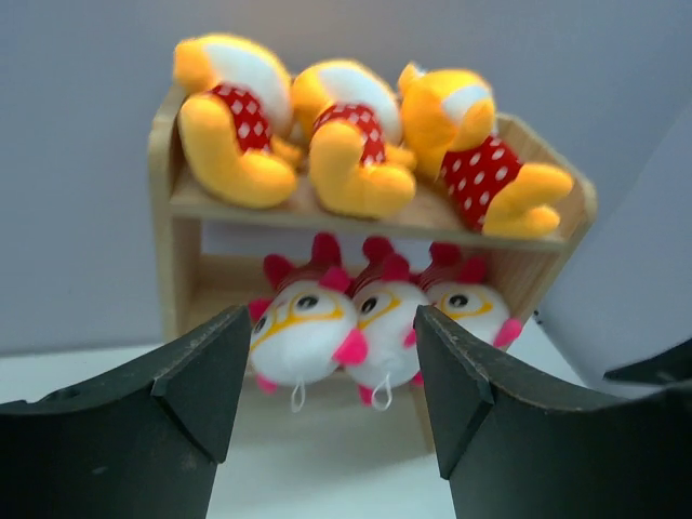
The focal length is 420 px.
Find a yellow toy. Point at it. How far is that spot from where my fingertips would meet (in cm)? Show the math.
Where the fingertips would meet: pixel (332, 311), depth ≈ 14.9 cm
Yellow toy: pixel (503, 195), depth ≈ 34.1 cm
Ahead = object depth − fingertip depth = 34.1 − 14.9 = 19.2 cm
Right of the fingertips ≈ 13.1 cm
Down from the fingertips ≈ -7.3 cm
Straight-line distance = √(ahead² + right² + down²) = √(19.2² + 13.1² + (-7.3)²) = 24.4 cm
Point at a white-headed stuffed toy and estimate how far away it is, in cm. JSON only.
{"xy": [452, 281], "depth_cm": 52.7}
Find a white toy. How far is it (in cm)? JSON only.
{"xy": [306, 334], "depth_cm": 41.1}
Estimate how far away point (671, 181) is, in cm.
74.2
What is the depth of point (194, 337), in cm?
10.9
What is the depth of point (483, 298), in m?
0.488
